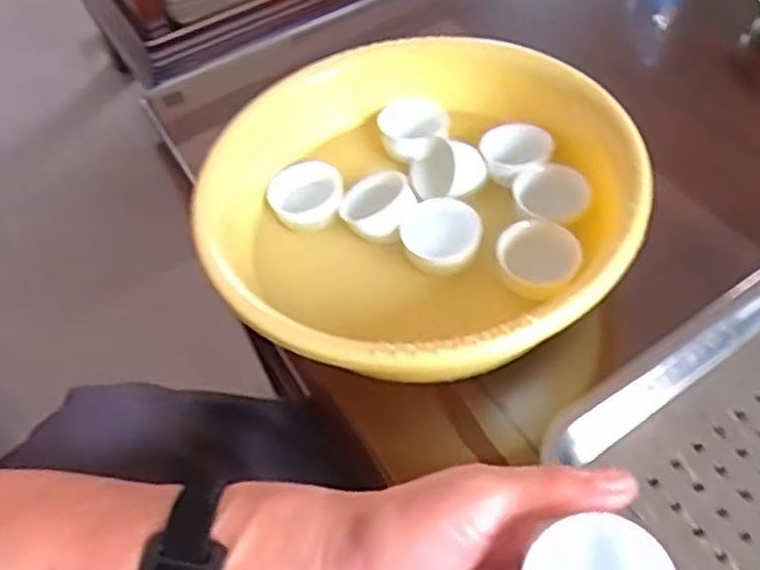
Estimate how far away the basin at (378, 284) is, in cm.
51.4
